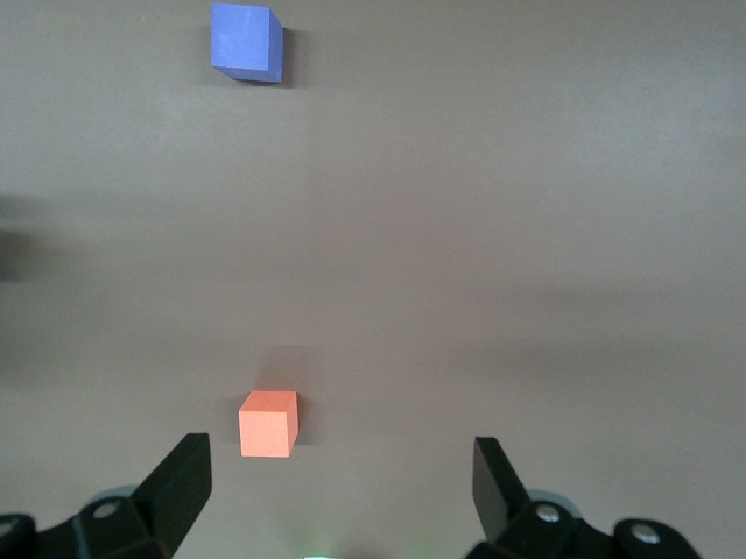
Prompt: If pixel rows were numbered from the bottom of the photo upward, which of the orange block @ (268, 414) or the blue block @ (247, 32) would sit on a lower-numbered row?
Response: The orange block

Prompt: To make the centring error on the blue block @ (247, 32) worse, should the camera be rotated right or left?
Response: Right

Prompt: Sorting by position in the frame with the lowest in the image listed first, which of the orange block @ (268, 414) or the blue block @ (247, 32) comes first?
Response: The orange block

